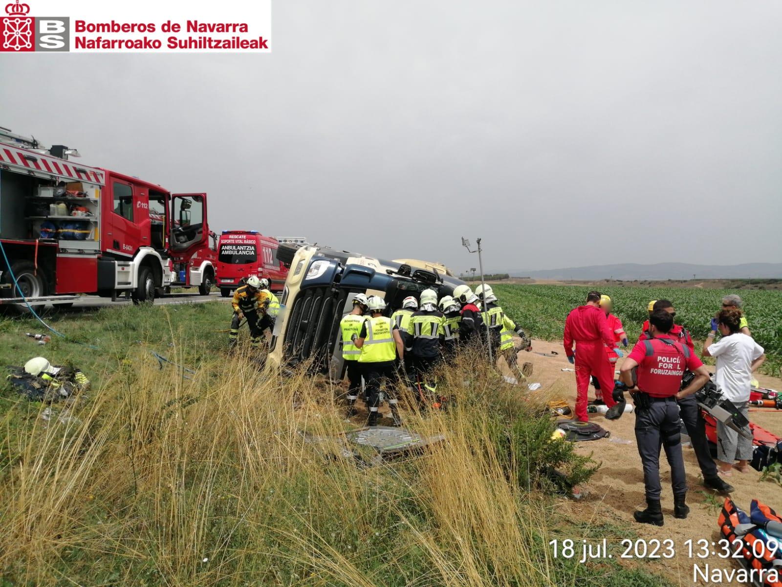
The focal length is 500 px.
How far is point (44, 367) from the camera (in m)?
5.410
